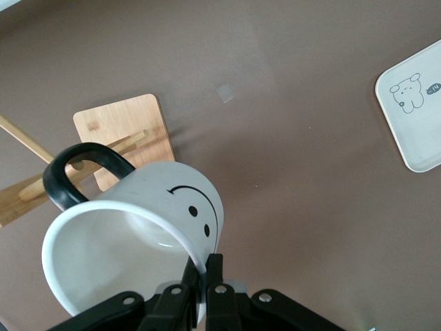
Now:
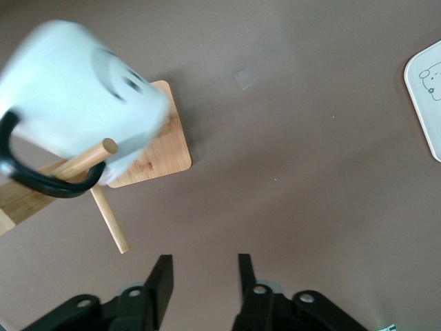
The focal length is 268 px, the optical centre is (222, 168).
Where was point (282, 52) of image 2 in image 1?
[261, 68]
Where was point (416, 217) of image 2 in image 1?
[392, 224]
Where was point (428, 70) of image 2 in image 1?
[398, 85]
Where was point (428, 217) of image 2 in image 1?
[404, 224]
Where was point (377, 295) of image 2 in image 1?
[357, 299]
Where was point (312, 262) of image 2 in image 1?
[293, 265]
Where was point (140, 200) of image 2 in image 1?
hidden
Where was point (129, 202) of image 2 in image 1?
hidden
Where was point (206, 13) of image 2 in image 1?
[190, 33]
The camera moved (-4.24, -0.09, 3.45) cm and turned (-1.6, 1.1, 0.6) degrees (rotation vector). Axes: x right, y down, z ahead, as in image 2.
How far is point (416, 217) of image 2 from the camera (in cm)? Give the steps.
In image 1: (392, 224)
Lens distortion: small
With the camera's turn undone = (392, 224) rotated by (1.6, -1.1, -0.6) degrees = (385, 214)
Parallax in x = 385 - 416 = -31 px
Pixels from centre = 385 - 222 = 163 px
Depth = (focal length * move right - pixels from centre * move ahead) / parallax = (268 * (-4.24) - 163 * 3.45) / (-31) = (-1136.32 - 562.35) / (-31) = -1698.67 / (-31) = 54.8 cm
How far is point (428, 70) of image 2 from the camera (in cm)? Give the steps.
In image 1: (398, 85)
Lens distortion: small
With the camera's turn undone = (398, 85) rotated by (1.6, -1.1, -0.6) degrees = (391, 76)
Parallax in x = 391 - 428 = -37 px
Pixels from centre = 391 - 222 = 169 px
Depth = (focal length * move right - pixels from centre * move ahead) / parallax = (268 * (-4.24) - 169 * 3.45) / (-37) = (-1136.32 - 583.05) / (-37) = -1719.37 / (-37) = 46.5 cm
